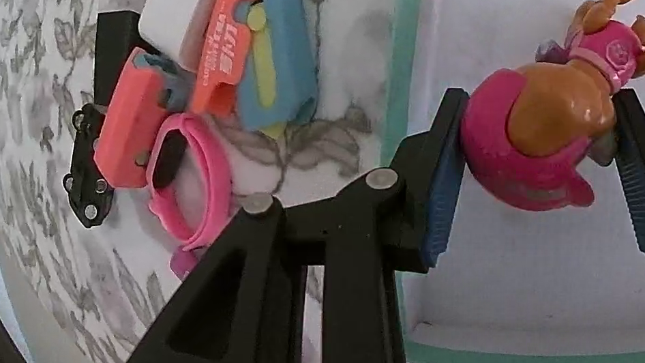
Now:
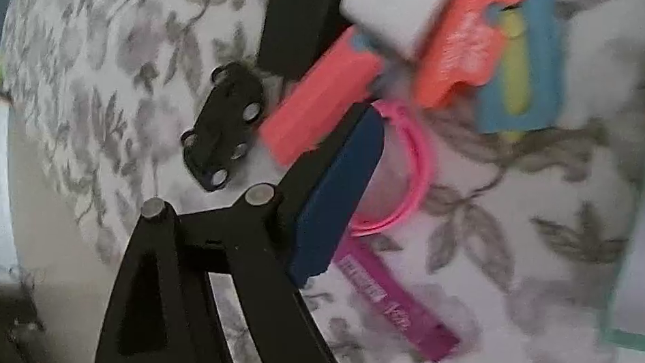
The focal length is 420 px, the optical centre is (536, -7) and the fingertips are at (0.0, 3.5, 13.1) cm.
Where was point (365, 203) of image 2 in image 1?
[190, 218]
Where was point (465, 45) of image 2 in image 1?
[219, 46]
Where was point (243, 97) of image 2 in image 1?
[94, 134]
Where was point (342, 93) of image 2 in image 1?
[134, 111]
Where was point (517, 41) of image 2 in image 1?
[262, 34]
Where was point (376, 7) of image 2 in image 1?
[159, 27]
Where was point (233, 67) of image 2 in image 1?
[86, 109]
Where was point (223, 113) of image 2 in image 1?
[85, 153]
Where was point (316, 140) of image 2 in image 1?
[131, 160]
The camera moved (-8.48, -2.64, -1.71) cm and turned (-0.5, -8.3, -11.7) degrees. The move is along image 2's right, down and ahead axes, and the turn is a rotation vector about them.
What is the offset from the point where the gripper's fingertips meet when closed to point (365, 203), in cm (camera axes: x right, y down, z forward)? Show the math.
In image 1: (190, 218)
Lens distortion: too large to triangulate
Depth by eye ≈ 17.4 cm
Right of the camera ≈ -8.3 cm
Down from the camera ≈ 10.3 cm
From the fingertips = (right, down, depth) − fingertips = (-8.3, 10.3, 17.4) − (0.0, 3.5, 13.1) = (-8.3, 6.8, 4.3) cm
Would closing now pinch that exact spot? no
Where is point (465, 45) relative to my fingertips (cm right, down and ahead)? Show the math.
In image 1: (219, 46)
Lens distortion: too large to triangulate
Depth by eye ≈ 17.6 cm
Right of the camera = (x − centre x) × depth / focal length = (465 − 536) × 17.6 / 420 = -3.0 cm
Down from the camera = (y − centre y) × depth / focal length = (45 − (-7)) × 17.6 / 420 = 2.2 cm
From the fingertips = (right, down, depth) − fingertips = (-3.0, 2.2, 17.6) − (0.0, 3.5, 13.1) = (-3.0, -1.3, 4.5) cm
Would closing now pinch that exact spot? no
